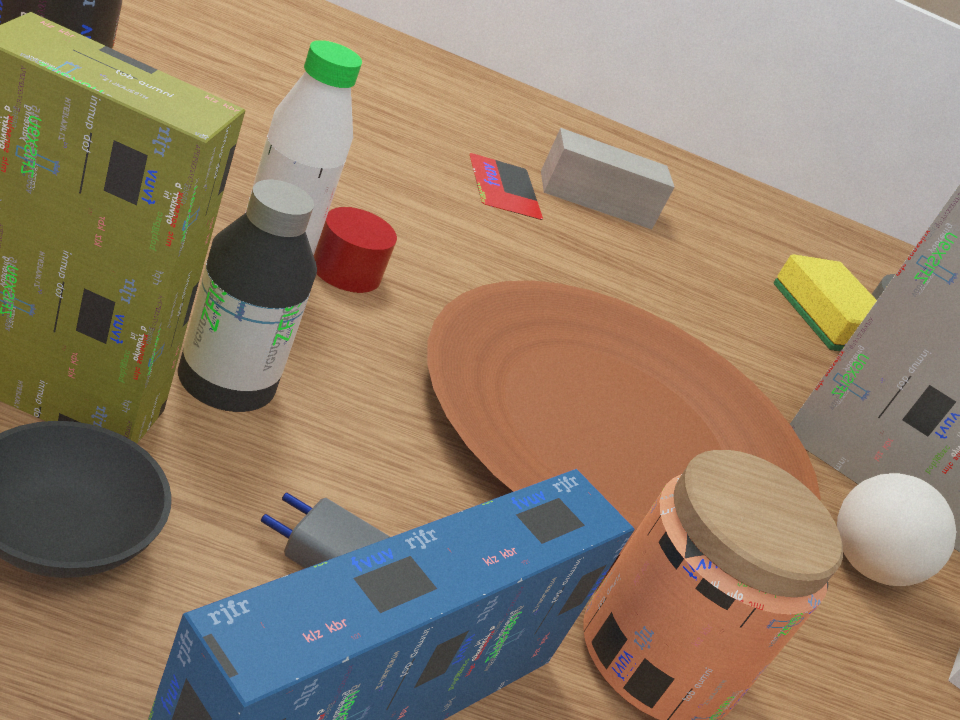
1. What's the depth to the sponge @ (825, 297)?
approx. 89.4 cm
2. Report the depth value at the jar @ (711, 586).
approx. 45.7 cm
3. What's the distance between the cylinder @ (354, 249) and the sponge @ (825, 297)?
approx. 42.5 cm
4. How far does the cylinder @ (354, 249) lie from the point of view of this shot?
approx. 67.6 cm
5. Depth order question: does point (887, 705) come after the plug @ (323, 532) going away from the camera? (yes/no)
yes
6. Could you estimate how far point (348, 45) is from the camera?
approx. 101.8 cm
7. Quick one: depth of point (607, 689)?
approx. 51.2 cm
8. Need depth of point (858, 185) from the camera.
approx. 113.6 cm
